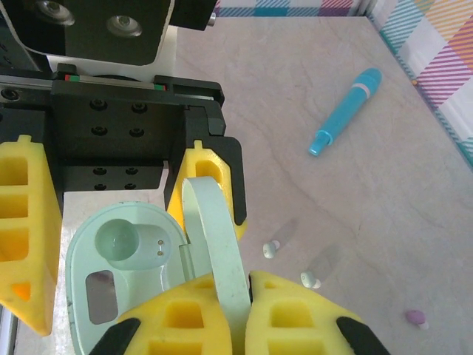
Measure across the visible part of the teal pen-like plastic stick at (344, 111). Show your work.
Actual size ≈ 3.2 cm
Edges: (338, 106), (352, 118)
Size in the image = √((352 − 338)² + (118 − 106)²) = 18 px
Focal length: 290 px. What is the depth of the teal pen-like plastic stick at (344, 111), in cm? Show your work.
Distance = focal length × actual size / size in the image = 290 × 3.2 / 18 = 51.6 cm
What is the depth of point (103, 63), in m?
0.122
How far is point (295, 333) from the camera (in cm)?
5.7
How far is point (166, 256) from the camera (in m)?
0.102
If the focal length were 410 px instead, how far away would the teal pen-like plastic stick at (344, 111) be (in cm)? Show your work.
Distance = focal length × actual size / size in the image = 410 × 3.2 / 18 = 72.9 cm
